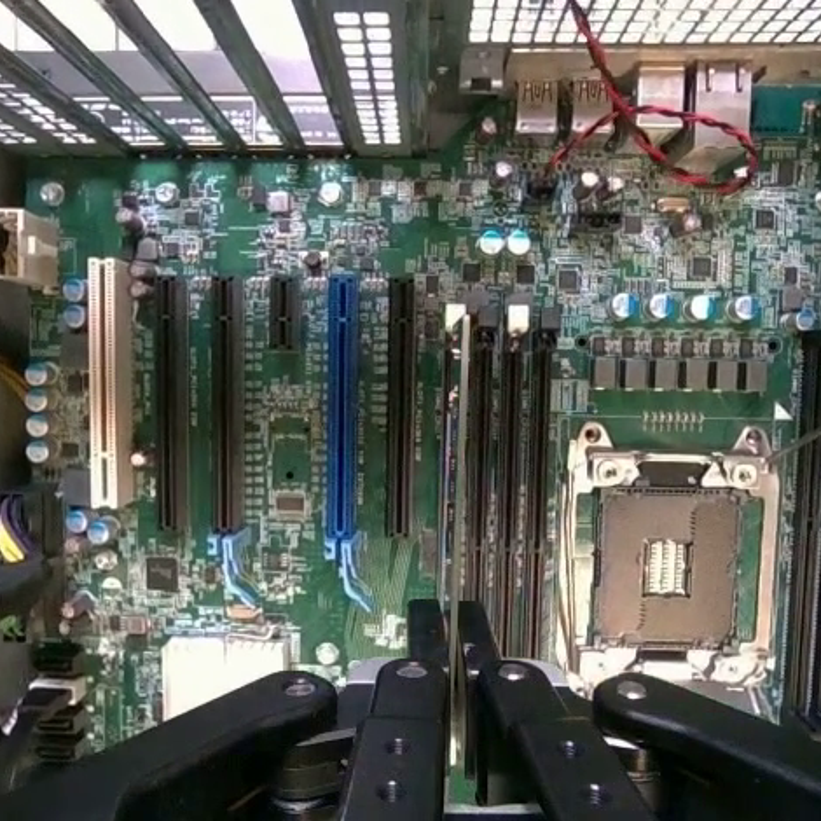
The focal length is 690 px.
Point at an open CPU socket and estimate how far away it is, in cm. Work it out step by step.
Position in the image: (664, 561)
Opposite edges: (592, 555), (775, 553)
Span in pixels = sqrt((775 - 592)**2 + (555 - 553)**2) = 183 px
Real span ~ 6.5 cm
Distance from the camera = focal length * real span / span in pixels = 690 * 6.5 / 183 = 24.5 cm
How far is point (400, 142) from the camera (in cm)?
22.4
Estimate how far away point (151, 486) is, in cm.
25.0
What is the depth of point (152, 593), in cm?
25.4
